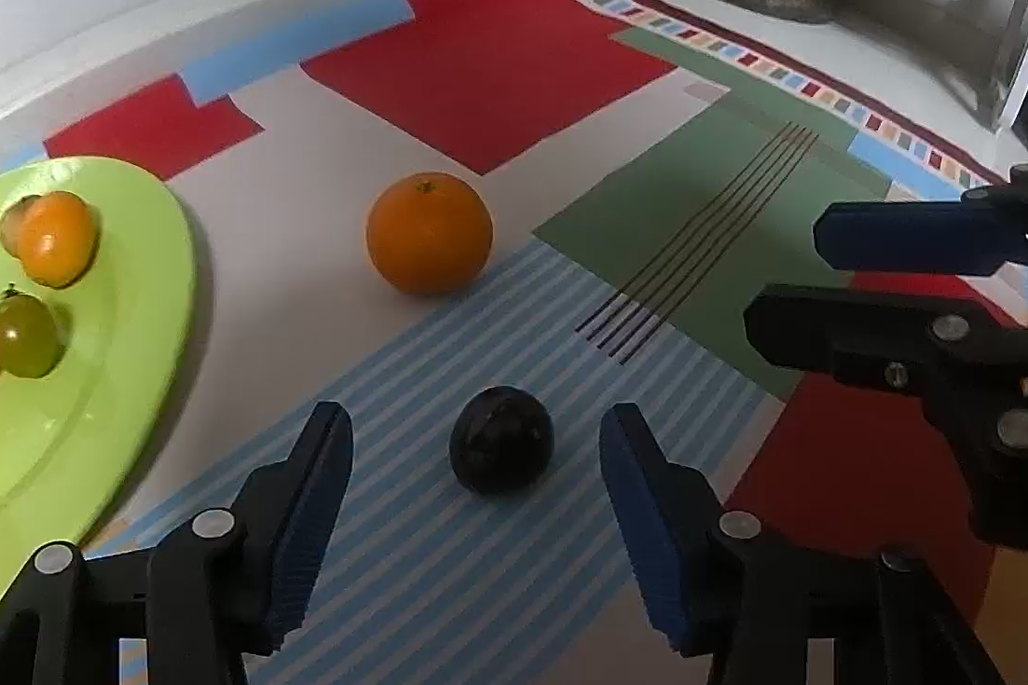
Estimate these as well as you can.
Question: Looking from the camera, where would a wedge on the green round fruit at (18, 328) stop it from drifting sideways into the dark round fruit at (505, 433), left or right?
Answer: Right.

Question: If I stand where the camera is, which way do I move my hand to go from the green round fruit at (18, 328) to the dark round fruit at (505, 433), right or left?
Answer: Right.

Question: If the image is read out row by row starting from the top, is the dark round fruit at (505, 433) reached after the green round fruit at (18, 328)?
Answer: Yes.

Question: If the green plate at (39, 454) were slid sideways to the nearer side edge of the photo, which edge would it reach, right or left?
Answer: Left.

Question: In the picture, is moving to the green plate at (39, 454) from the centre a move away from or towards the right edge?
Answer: Away from.

